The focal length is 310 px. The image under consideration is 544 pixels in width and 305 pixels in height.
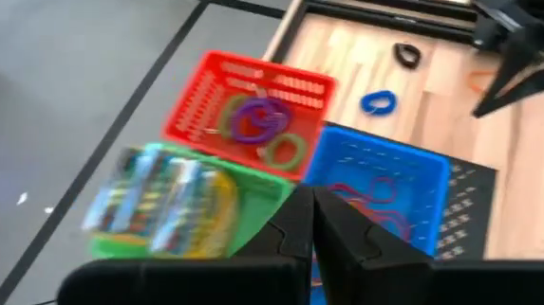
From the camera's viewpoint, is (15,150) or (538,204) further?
(15,150)

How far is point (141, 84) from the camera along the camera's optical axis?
1.684 m

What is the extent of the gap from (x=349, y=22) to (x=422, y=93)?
7.89 inches

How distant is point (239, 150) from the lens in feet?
1.127

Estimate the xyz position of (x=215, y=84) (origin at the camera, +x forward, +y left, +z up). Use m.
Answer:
(0.360, 0.065, 0.079)

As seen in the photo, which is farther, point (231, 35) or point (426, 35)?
point (231, 35)

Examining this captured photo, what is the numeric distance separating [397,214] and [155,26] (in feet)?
6.433

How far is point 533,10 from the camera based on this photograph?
1.358 feet

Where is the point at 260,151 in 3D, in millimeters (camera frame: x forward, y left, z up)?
(328, 12, 2)

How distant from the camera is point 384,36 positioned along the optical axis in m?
0.554

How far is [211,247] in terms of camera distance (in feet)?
0.865

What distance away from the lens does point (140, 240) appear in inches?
8.87

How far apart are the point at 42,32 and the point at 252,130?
7.657 ft

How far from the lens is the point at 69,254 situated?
138.0 cm

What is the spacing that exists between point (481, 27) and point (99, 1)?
2300 mm

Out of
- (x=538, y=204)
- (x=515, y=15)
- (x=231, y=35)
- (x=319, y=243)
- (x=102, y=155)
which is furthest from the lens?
(x=231, y=35)

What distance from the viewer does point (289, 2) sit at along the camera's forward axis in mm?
1766
